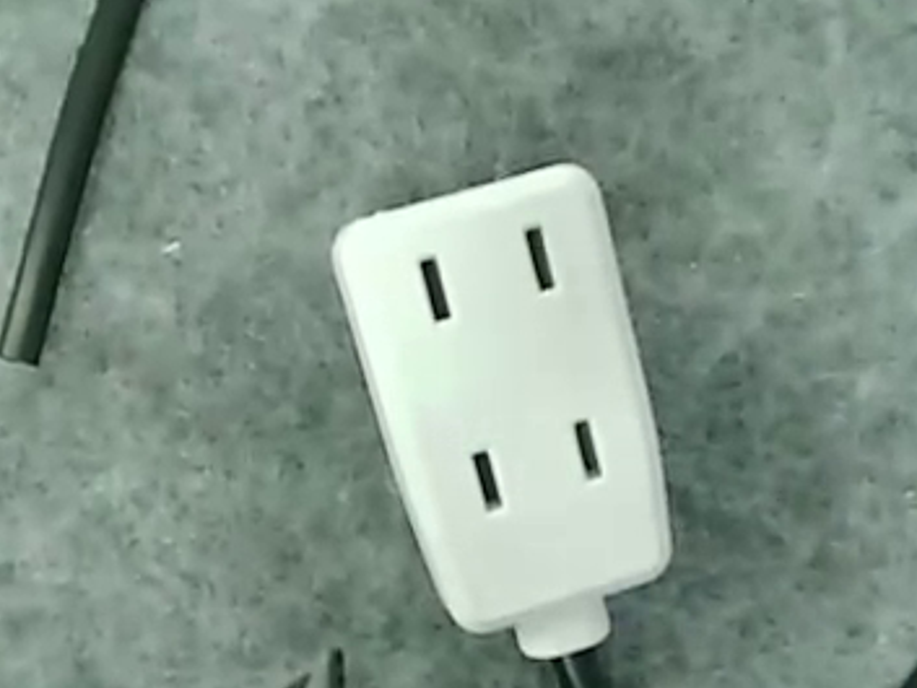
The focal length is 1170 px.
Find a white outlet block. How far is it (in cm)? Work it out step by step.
Position in the image: (507, 398)
Edge pixels: (457, 193), (581, 647)
Apparent size = sqrt((581 - 457)^2 + (647 - 193)^2) = 471 px
True size ≈ 5.6 cm
Distance from the camera = focal length * true size / apparent size = 1170 * 5.6 / 471 = 13.9 cm
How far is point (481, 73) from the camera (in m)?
0.151
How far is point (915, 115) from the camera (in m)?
0.158
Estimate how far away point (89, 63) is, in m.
0.142
